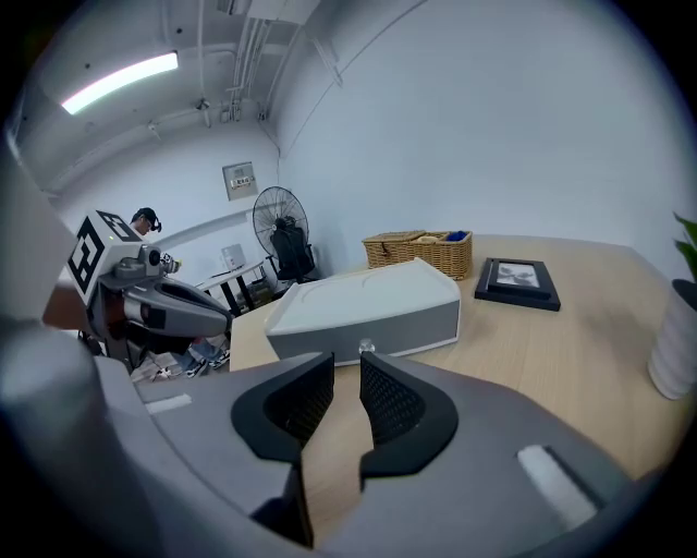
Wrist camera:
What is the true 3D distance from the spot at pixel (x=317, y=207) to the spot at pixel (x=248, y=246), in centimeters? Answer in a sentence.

From the spot at pixel (x=317, y=207) to the spot at pixel (x=248, y=246) it is 127.1 cm.

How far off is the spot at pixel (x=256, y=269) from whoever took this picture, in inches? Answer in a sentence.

From the viewpoint of this photo, the spot at pixel (x=256, y=269) is 91.6 in away.

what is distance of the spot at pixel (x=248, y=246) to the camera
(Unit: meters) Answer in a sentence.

Along the camera's viewing axis, the spot at pixel (x=248, y=246) is 2.236 m out.

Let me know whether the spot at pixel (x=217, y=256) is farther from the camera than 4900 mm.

no

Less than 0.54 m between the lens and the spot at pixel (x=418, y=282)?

yes

